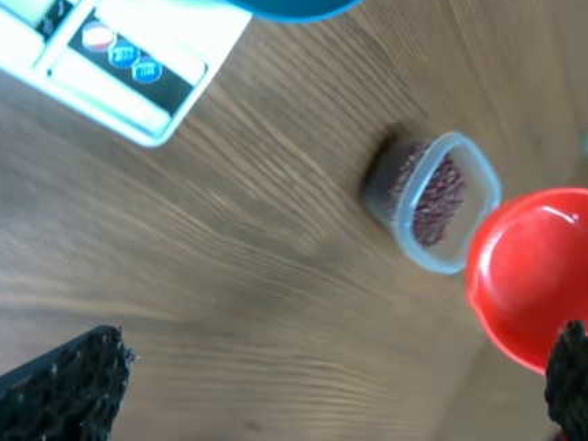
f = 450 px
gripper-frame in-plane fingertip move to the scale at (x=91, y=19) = 5.0 in to the left, 2.1 in up
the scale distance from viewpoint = 8.8 in
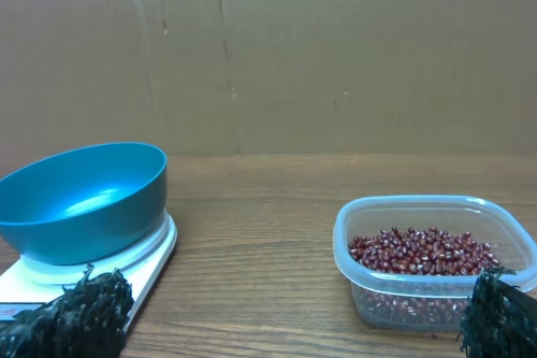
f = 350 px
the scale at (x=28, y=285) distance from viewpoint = 12.9 in
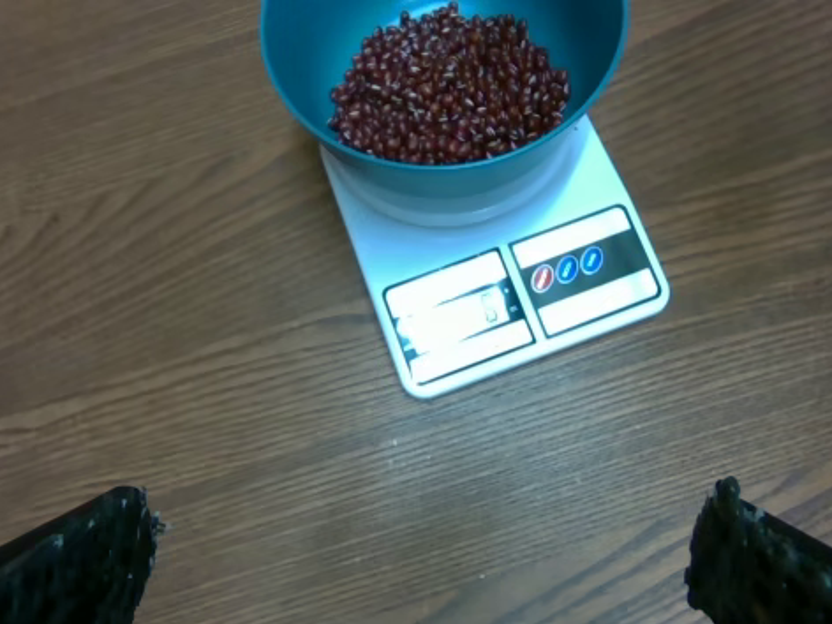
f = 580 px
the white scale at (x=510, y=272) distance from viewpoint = 12.2 in
